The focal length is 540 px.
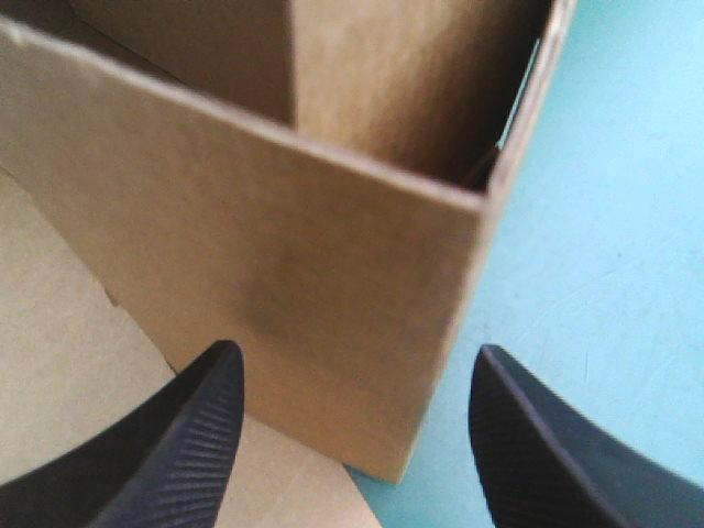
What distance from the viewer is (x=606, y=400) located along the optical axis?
0.225 metres

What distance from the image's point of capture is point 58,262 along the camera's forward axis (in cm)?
26.2

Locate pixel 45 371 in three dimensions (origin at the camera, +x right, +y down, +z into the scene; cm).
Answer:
(-13.2, 5.8, 23.7)

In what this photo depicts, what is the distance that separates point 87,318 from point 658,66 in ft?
1.057

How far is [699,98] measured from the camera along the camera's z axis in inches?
11.52

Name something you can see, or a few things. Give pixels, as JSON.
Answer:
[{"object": "box", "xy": [276, 243]}]

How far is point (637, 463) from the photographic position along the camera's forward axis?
0.076 m

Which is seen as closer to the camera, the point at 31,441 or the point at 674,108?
the point at 31,441

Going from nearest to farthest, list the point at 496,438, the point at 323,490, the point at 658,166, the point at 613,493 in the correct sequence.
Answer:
the point at 613,493 → the point at 496,438 → the point at 323,490 → the point at 658,166

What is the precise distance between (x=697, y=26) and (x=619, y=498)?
1.106 ft

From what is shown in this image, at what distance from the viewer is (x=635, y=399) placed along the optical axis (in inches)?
8.85

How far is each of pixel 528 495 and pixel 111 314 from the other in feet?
0.694

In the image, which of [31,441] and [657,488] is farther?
[31,441]

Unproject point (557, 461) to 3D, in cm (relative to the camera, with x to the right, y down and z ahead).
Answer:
(2.9, 3.1, 7.7)

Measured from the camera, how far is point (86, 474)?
0.070 metres

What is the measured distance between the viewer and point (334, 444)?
0.195 m

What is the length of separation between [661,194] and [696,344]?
0.246 ft

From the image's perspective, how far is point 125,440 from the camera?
0.259 ft
